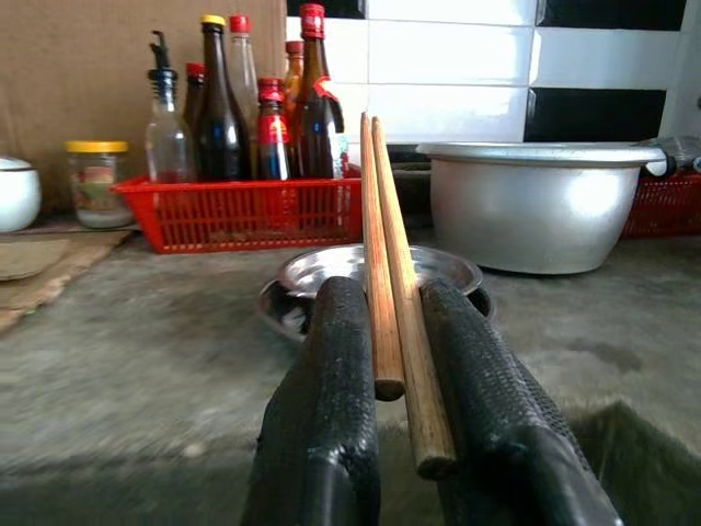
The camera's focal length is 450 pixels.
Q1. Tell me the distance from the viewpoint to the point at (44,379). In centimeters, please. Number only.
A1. 26.0

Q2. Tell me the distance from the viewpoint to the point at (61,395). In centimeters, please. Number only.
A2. 24.4

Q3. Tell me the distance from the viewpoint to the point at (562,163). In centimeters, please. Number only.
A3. 37.4

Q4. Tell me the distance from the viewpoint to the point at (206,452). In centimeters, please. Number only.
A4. 20.6

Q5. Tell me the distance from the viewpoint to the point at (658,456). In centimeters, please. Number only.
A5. 21.1

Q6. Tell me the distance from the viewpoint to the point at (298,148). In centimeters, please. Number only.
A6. 54.1

